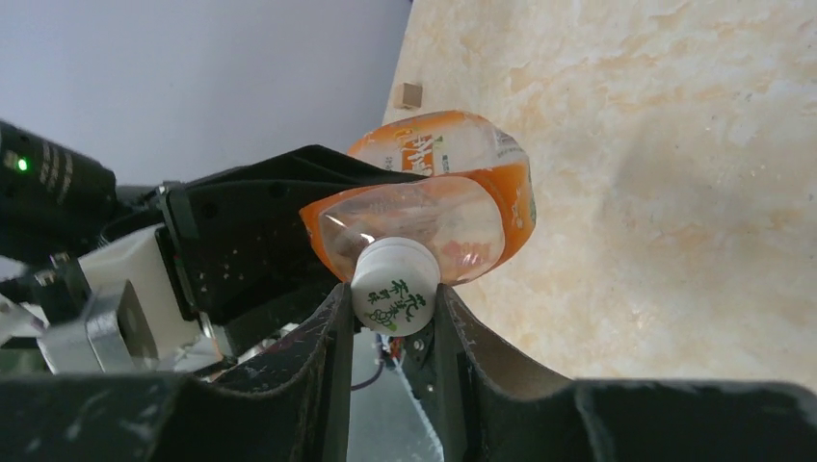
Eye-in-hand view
the orange bottle at pixel (434, 192) offset from fingertips along pointing direction: 45 mm
lateral correction for the orange bottle at pixel (434, 192): right
